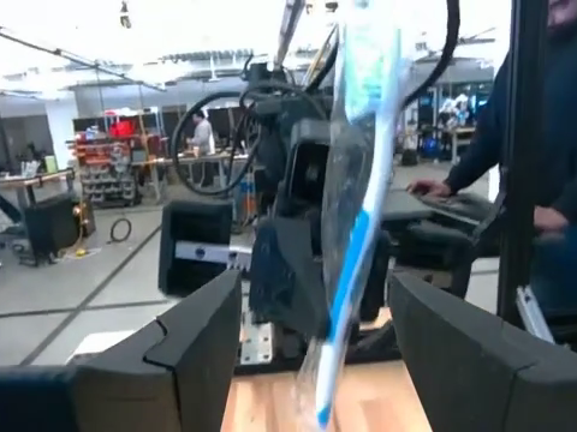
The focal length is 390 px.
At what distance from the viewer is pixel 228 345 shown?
9.1 cm

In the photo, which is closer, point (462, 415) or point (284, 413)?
point (462, 415)

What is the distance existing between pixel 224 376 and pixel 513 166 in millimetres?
581

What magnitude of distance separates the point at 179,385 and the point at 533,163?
61.3 centimetres

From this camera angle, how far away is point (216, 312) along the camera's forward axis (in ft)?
0.265

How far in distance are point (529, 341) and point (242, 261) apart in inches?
7.65

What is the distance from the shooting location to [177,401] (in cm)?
6.0

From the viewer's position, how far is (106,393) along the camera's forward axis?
0.040 metres

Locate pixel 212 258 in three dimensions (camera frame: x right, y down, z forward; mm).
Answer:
(-48, 27, 243)

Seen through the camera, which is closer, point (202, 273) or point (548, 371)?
point (548, 371)

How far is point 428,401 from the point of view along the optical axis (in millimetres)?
85

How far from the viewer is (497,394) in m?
0.063

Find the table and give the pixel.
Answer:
(372,400)

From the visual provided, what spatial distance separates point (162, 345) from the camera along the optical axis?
64 millimetres

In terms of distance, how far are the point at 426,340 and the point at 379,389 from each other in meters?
0.596

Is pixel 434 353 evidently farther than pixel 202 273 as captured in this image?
No

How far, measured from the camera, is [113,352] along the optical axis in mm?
63

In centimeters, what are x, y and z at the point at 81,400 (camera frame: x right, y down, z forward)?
(-2.0, 1.7, 3.6)

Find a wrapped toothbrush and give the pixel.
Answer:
(356, 180)
